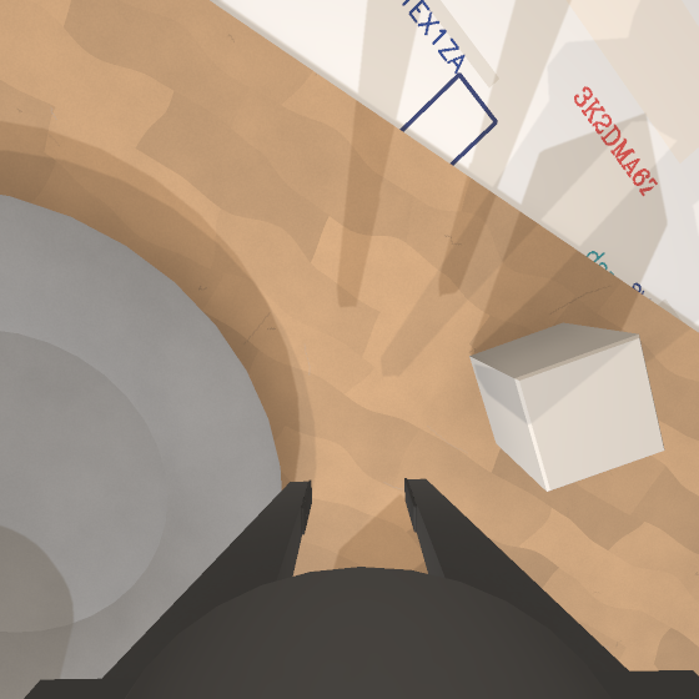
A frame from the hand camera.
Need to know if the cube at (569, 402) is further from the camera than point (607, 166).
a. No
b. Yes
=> a
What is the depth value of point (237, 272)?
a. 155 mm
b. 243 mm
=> a
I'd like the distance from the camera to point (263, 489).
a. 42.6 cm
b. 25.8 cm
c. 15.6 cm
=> c
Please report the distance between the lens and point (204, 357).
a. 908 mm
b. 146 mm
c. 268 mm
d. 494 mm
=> b
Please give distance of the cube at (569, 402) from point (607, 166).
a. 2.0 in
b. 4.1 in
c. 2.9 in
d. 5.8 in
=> b
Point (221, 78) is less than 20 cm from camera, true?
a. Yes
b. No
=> a
